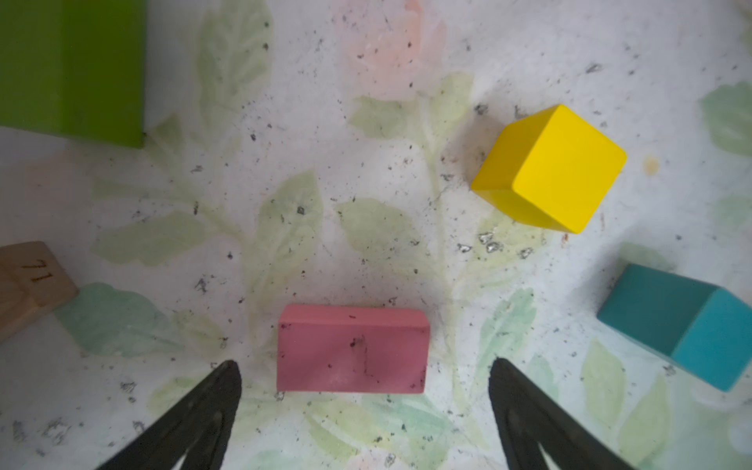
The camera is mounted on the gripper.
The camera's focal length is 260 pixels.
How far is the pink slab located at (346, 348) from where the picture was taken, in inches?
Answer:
around 4.1in
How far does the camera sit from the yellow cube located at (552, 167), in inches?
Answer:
around 3.4in
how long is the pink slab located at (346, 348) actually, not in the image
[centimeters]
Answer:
around 5.9cm
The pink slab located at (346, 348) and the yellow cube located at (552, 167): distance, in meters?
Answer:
around 0.095m
